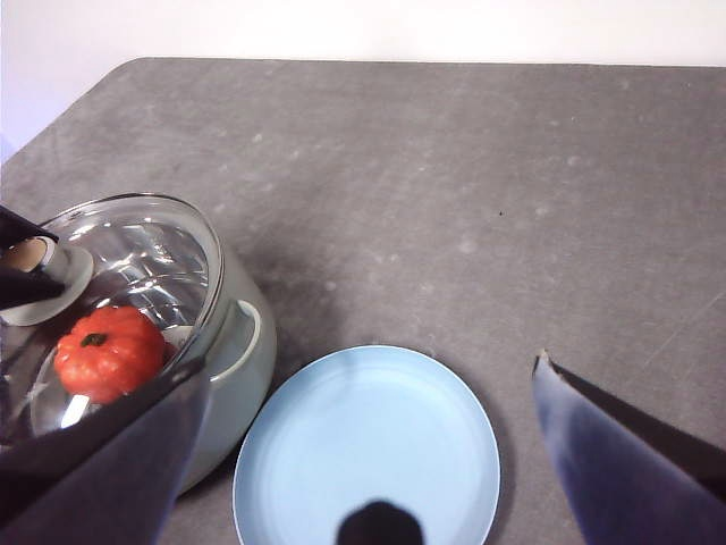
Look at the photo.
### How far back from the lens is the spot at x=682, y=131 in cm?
55.9 cm

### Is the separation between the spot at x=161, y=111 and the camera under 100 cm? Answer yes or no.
yes

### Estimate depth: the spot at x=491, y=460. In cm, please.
36.8 cm

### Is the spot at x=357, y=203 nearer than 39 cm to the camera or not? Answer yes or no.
no

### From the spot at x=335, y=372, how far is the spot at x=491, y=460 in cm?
14.7 cm

